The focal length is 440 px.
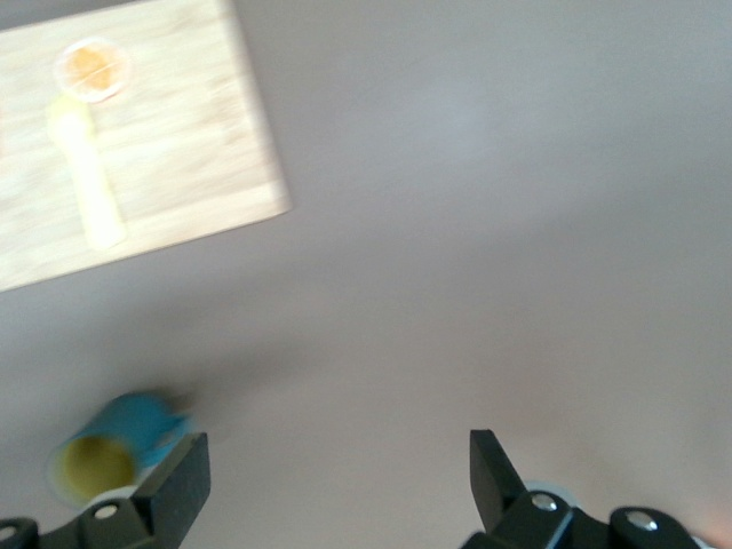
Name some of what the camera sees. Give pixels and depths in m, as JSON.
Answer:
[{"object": "cup", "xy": [116, 447], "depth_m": 0.411}]

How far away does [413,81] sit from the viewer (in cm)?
49.1

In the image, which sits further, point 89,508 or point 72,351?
point 72,351

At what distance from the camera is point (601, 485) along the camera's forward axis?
0.611 meters

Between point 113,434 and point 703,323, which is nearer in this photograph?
point 113,434

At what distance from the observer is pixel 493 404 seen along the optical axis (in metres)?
0.569

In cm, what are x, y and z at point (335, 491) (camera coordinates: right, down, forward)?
(-4.2, 27.4, 56.1)

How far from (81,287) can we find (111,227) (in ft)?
0.255

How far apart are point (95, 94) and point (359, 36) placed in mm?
281

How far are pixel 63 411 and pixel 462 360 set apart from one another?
1.549 ft

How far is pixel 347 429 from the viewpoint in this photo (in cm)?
54.9

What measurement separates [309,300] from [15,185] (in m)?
0.325

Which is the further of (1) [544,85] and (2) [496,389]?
(2) [496,389]

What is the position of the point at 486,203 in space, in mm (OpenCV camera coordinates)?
(140, -87, 525)

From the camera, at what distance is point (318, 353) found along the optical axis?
52.9cm

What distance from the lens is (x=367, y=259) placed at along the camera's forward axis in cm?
51.8

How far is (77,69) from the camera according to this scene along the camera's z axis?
0.442m

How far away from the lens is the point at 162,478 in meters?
0.119
